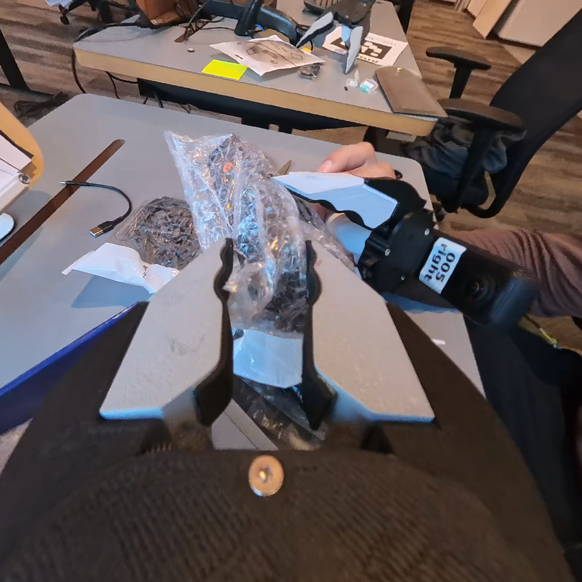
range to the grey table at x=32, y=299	0.311 metres
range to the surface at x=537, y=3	4.009 metres
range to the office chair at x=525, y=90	1.019 metres
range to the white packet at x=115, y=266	0.294 metres
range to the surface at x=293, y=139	0.607 metres
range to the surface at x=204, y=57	0.590 metres
